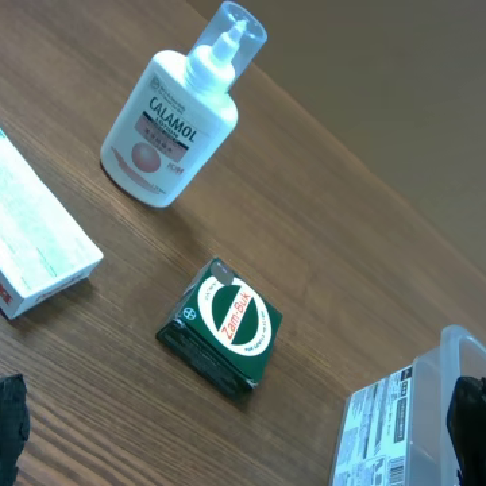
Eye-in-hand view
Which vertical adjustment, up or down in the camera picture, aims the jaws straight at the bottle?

Up.

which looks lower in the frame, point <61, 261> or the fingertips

The fingertips.

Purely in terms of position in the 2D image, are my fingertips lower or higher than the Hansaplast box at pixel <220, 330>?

Lower.

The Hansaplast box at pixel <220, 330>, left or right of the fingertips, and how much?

Left: 0.011 meters.

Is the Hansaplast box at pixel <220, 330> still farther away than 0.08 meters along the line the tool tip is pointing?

Yep.

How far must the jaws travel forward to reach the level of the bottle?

0.194 meters.

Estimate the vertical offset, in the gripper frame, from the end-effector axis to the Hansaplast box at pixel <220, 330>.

Down: 0.083 meters.

